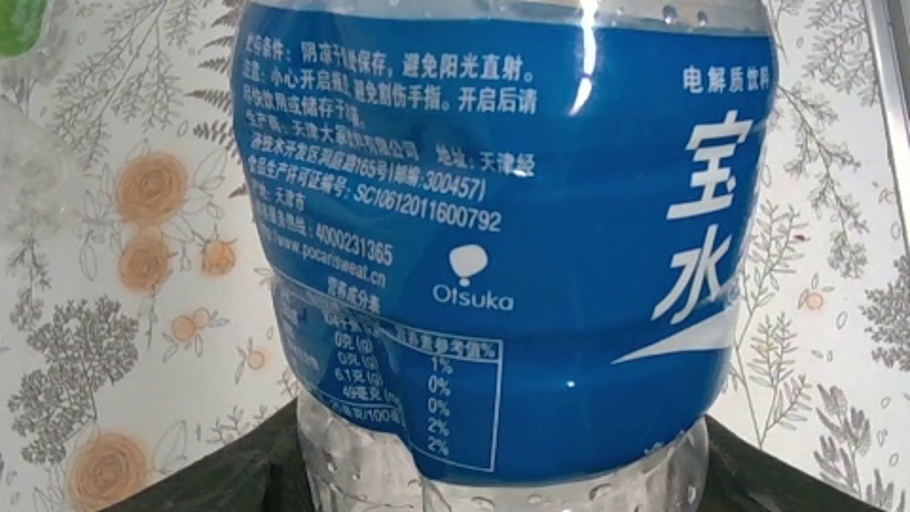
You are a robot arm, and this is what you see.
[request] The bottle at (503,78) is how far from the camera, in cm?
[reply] 6.0cm
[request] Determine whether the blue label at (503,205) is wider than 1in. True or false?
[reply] true
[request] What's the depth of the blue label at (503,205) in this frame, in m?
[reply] 0.064m
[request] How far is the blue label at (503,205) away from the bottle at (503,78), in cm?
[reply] 1.1cm
